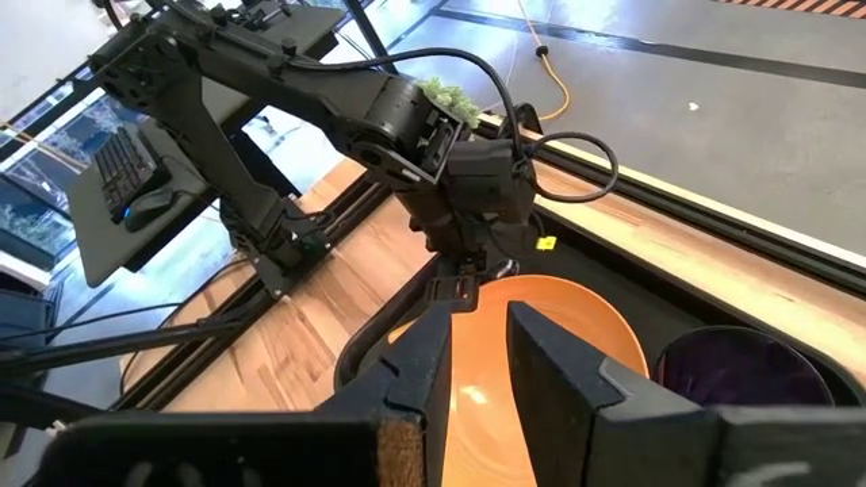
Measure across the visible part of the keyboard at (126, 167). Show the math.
Physical size ≈ 15.6 cm
Opposite edges: (102, 189), (151, 147)
Size in pixels = √((151 - 102)² + (189 - 147)²) = 65 px
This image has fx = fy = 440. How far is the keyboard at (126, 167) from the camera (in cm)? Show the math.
Distance from the camera = focal length × physical size / size in pixels = 440 × 15.6 / 65 = 105.6 cm
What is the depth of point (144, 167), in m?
0.990
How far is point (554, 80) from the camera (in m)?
2.177
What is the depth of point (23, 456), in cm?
208.0
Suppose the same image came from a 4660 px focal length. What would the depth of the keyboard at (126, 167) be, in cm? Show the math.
Distance from the camera = focal length × physical size / size in pixels = 4660 × 15.6 / 65 = 1118.4 cm
